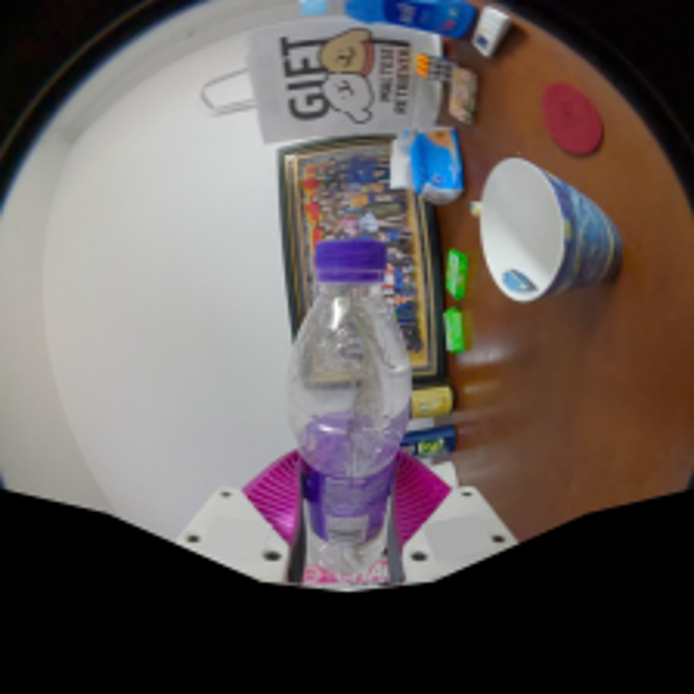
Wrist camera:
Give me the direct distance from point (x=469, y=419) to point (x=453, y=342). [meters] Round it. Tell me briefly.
distance from point (x=469, y=419) to point (x=453, y=342) is roughly 0.15 m

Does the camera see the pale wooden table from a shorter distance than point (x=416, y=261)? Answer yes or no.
There isn't a pale wooden table in this view.

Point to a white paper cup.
(x=546, y=233)

